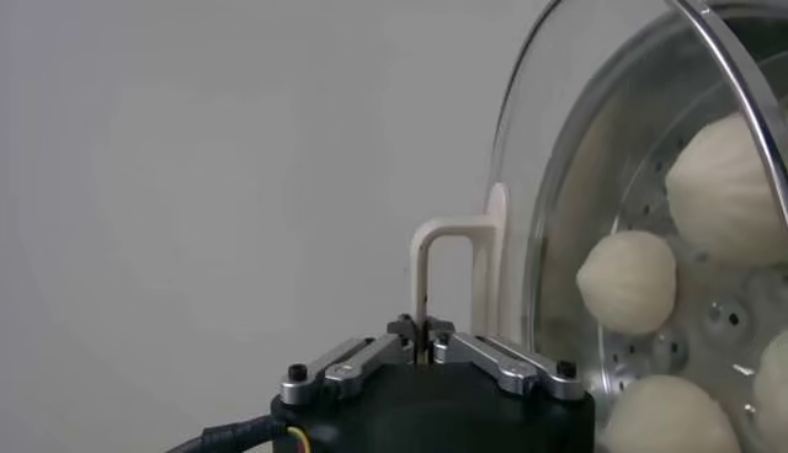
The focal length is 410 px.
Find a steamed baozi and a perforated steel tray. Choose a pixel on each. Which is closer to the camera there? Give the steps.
Steamed baozi: at (629, 282), depth: about 27.3 cm
Perforated steel tray: at (725, 323), depth: about 22.9 cm
Comparison: 22.9 < 27.3
Closer to the camera: perforated steel tray
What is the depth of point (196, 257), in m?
0.535
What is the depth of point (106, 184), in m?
0.514
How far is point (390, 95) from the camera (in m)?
0.507
